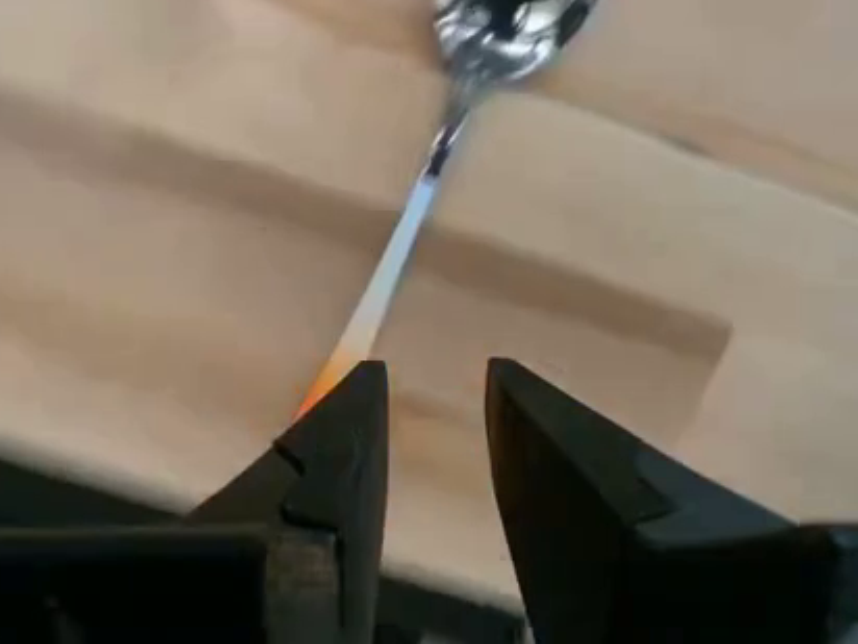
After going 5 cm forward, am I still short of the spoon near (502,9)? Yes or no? Yes.
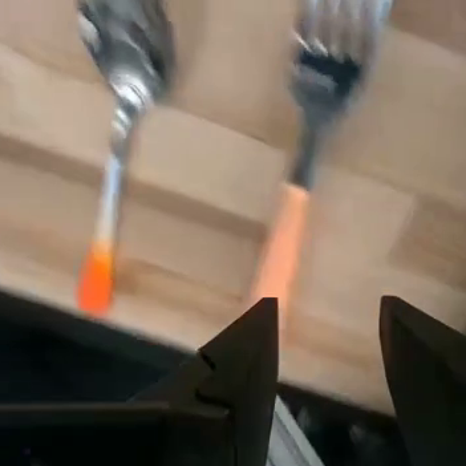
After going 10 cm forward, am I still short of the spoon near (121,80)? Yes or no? No.
